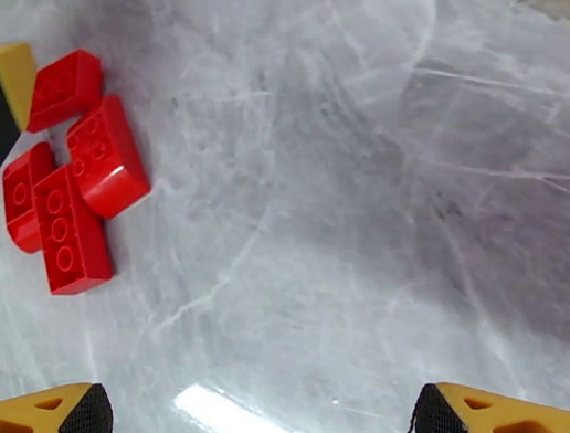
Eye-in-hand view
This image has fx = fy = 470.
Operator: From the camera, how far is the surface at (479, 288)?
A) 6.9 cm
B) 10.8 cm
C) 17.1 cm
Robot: C
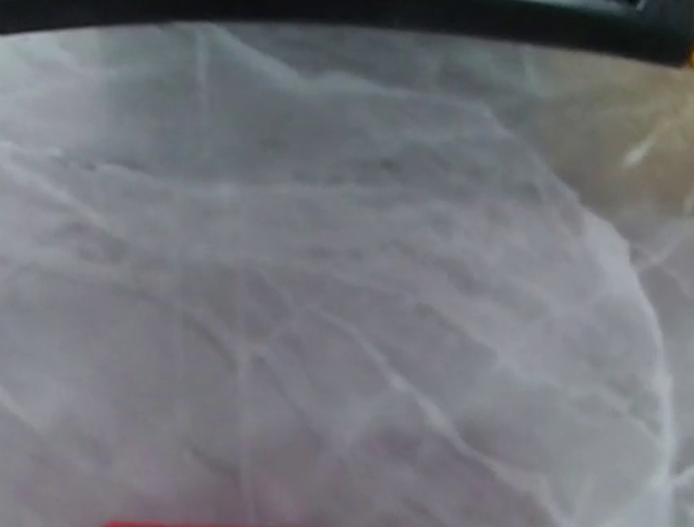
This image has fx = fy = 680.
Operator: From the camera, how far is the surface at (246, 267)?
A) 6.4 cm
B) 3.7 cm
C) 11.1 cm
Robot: C
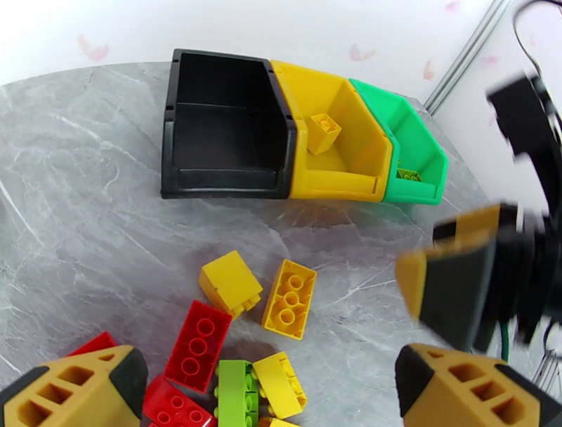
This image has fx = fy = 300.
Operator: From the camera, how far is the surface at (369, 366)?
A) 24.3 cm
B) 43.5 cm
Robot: A
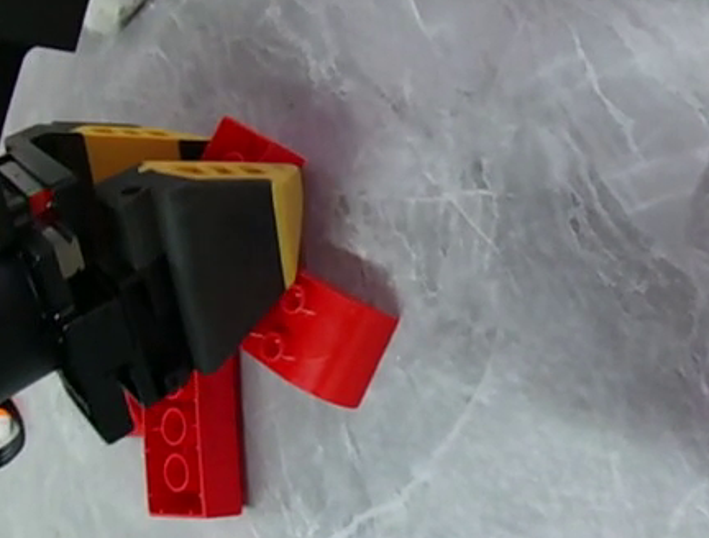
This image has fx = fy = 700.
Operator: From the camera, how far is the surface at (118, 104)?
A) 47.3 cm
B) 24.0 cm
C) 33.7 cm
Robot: C
